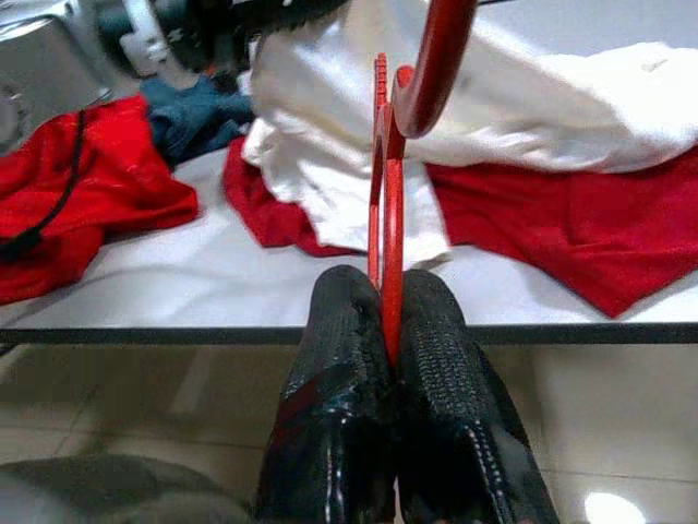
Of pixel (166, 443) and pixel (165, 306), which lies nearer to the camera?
pixel (165, 306)
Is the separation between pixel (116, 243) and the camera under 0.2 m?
no
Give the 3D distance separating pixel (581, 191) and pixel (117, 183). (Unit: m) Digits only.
0.333
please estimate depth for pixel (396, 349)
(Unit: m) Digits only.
0.071
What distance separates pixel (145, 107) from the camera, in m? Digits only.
0.407
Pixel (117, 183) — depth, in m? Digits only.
0.346
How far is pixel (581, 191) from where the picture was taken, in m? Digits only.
0.248
